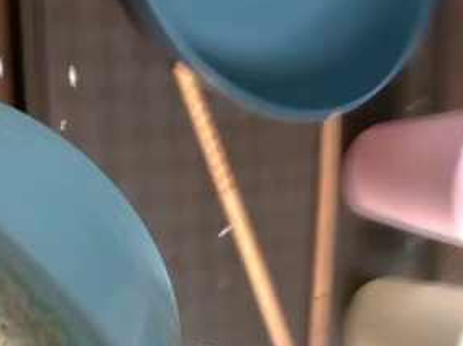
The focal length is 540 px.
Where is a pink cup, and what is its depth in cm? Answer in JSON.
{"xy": [445, 169], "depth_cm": 26.8}
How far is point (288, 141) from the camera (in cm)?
30.9
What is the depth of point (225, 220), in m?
0.290
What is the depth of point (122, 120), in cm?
25.2
